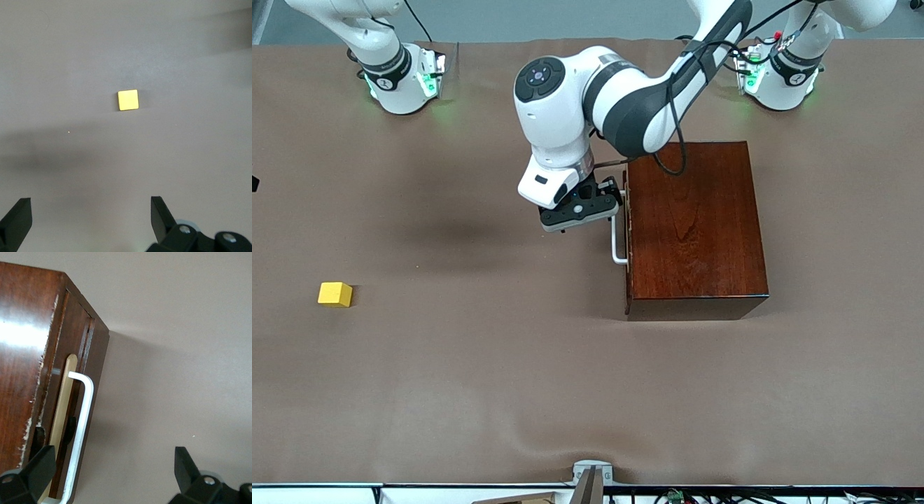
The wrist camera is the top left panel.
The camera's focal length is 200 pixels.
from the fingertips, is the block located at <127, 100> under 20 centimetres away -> no
